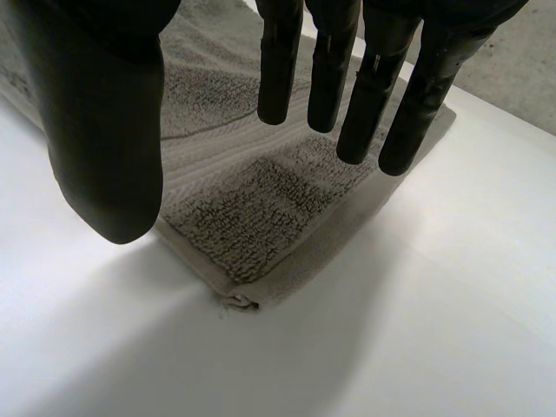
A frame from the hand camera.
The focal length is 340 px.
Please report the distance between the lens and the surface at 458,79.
Looks like 61.2 cm.
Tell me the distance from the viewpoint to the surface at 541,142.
48.3 cm.
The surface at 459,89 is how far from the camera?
About 59.9 cm.
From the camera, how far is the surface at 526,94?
It's about 56.1 cm away.
